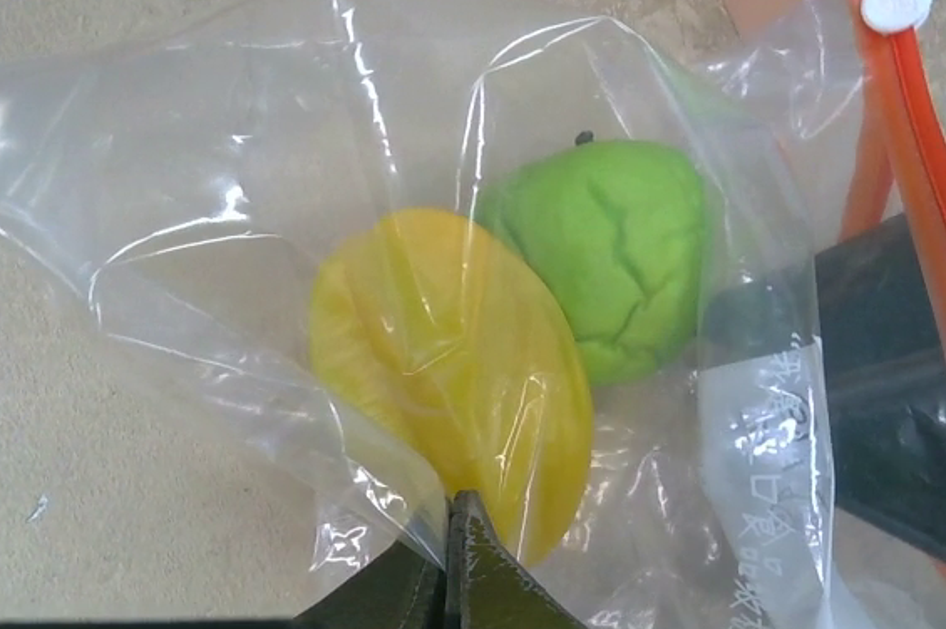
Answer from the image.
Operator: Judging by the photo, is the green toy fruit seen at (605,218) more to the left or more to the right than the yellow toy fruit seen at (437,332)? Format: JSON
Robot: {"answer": "right"}
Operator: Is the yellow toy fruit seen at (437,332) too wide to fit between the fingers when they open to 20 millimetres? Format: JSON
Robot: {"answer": true}
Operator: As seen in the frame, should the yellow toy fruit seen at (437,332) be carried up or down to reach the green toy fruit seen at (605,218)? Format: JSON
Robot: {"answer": "up"}
